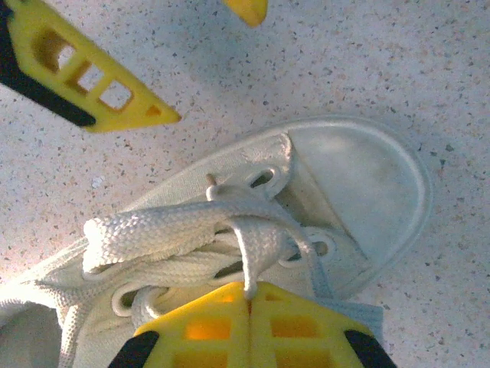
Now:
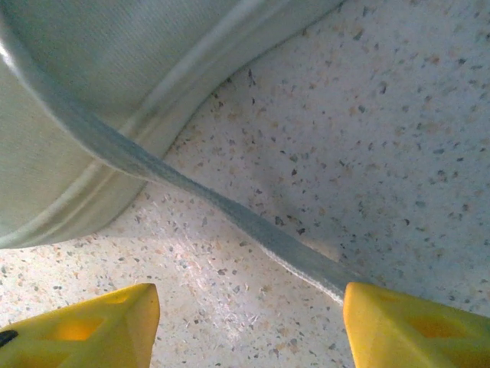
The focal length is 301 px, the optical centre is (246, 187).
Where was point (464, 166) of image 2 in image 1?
out of view
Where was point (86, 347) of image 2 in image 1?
on the gripper
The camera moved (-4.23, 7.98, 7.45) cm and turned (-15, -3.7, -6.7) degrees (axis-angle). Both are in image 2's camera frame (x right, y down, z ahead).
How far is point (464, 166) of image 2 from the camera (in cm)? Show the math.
Same point in image 1: out of view, so can't triangulate
Estimated depth ≈ 10.9 cm
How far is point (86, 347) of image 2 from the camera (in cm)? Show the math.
Same point in image 1: it moves with the camera, so can't triangulate
Estimated depth ≈ 5.8 cm
